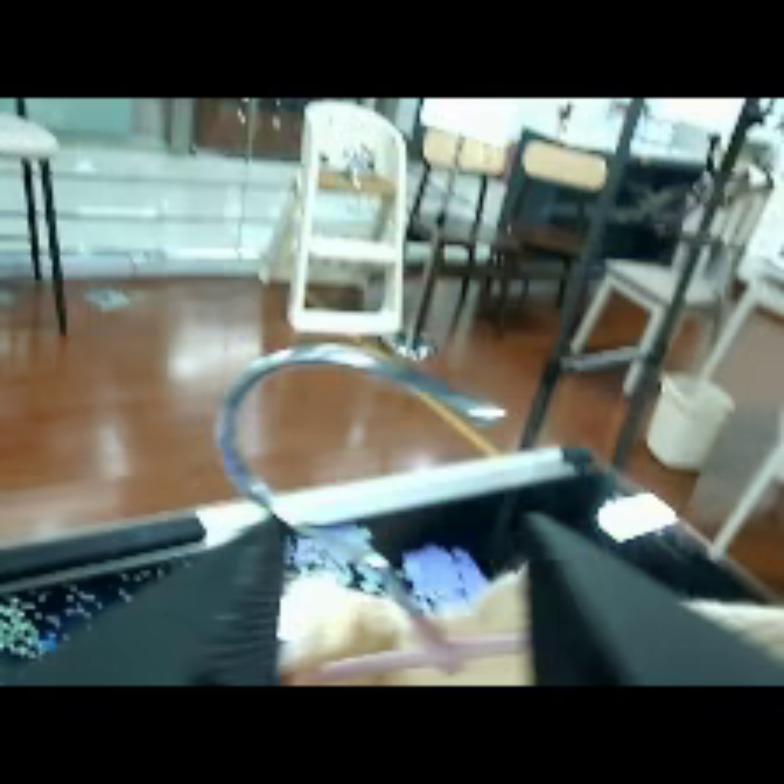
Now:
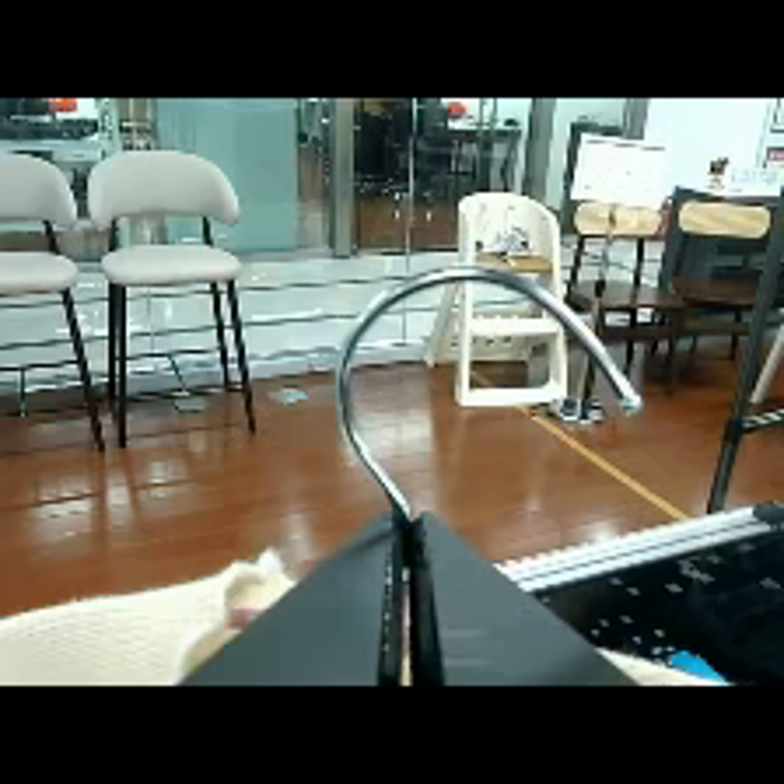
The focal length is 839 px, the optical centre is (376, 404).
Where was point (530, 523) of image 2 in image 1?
[352, 451]
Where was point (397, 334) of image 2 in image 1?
[231, 244]
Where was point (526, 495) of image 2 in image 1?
[351, 424]
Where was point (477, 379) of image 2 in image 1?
[311, 300]
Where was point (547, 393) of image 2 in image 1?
[381, 322]
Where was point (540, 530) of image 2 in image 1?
[361, 459]
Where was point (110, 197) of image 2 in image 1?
out of view
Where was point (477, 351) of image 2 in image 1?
[314, 271]
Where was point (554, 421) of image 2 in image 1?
[385, 352]
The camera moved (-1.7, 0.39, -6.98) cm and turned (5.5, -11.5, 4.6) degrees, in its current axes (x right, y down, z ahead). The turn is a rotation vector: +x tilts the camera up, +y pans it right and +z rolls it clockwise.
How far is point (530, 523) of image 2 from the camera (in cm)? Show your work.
In image 1: (352, 451)
Lens distortion: small
Corrected for the turn = (352, 451) rotated by (-5.5, 11.5, -4.6) degrees = (530, 529)
Disparity in y = 529 - 523 = 6 px, too small to triangulate
Depth ≈ 240.4 cm
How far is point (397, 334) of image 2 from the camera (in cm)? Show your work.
In image 1: (231, 244)
Lens distortion: small
Corrected for the turn = (231, 244) rotated by (-5.5, 11.5, -4.6) degrees = (393, 333)
Disparity in x = 393 - 397 = -4 px, too small to triangulate
Depth ≈ 356.7 cm
